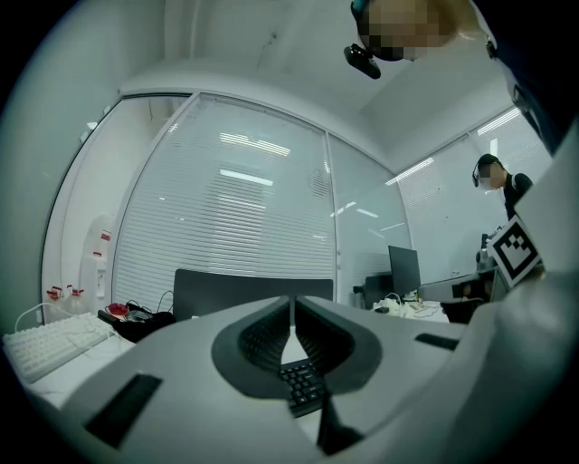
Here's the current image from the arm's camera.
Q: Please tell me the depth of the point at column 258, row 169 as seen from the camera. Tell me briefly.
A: The point at column 258, row 169 has a depth from the camera of 0.790m.
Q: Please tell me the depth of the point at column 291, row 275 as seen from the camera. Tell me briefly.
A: The point at column 291, row 275 has a depth from the camera of 0.694m.
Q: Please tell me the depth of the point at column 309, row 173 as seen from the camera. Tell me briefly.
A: The point at column 309, row 173 has a depth from the camera of 0.941m.
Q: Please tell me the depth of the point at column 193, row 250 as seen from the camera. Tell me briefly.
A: The point at column 193, row 250 has a depth from the camera of 0.545m.
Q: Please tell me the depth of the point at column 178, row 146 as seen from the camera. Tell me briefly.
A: The point at column 178, row 146 has a depth from the camera of 0.612m.
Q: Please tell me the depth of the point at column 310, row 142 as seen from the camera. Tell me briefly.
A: The point at column 310, row 142 has a depth from the camera of 1.058m.
